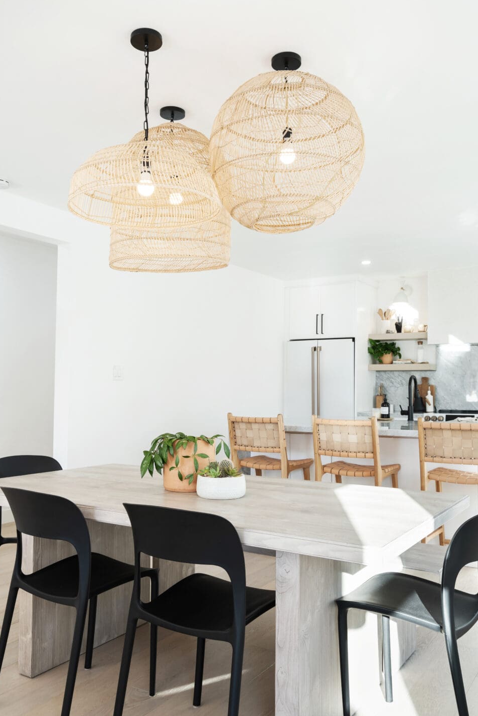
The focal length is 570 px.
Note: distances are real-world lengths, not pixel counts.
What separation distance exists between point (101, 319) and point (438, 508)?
2948 millimetres

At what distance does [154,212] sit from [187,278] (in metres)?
2.77

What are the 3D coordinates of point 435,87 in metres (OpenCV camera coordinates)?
(0.83, -1.15, 2.41)

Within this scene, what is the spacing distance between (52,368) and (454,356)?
13.1 feet

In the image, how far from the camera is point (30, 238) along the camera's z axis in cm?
395

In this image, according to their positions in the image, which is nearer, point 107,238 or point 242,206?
point 242,206

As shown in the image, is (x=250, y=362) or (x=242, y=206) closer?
(x=242, y=206)

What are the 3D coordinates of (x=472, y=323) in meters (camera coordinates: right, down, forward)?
(2.29, -0.34, 5.57)

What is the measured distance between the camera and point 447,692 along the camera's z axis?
2.11 metres

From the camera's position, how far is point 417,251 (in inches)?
200

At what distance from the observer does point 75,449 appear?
3953 millimetres

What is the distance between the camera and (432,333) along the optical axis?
5.74 metres

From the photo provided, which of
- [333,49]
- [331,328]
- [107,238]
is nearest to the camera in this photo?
[333,49]

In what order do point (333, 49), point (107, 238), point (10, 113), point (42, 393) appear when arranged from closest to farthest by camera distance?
1. point (333, 49)
2. point (10, 113)
3. point (107, 238)
4. point (42, 393)

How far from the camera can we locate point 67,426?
3915mm

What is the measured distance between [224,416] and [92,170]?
382 cm

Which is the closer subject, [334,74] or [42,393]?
[334,74]

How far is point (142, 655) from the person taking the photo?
2410 millimetres

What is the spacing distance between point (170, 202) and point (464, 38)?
1.22 meters

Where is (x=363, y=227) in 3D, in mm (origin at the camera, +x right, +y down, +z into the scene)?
(953, -1003, 4374)

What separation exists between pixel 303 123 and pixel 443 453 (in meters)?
2.20

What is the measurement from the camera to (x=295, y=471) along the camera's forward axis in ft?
14.6

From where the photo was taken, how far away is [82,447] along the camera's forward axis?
158 inches
